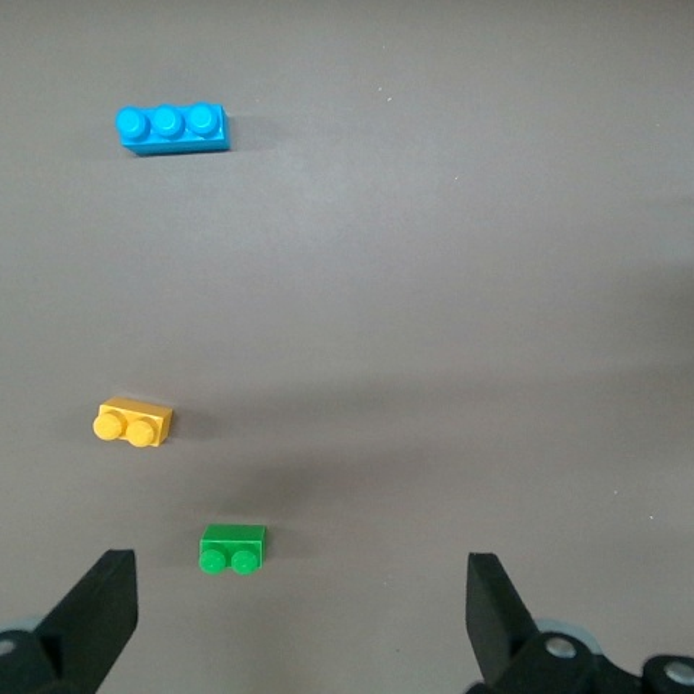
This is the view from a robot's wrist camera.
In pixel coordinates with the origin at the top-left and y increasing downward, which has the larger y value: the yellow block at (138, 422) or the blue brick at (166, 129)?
the yellow block
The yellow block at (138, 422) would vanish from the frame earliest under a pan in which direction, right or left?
right
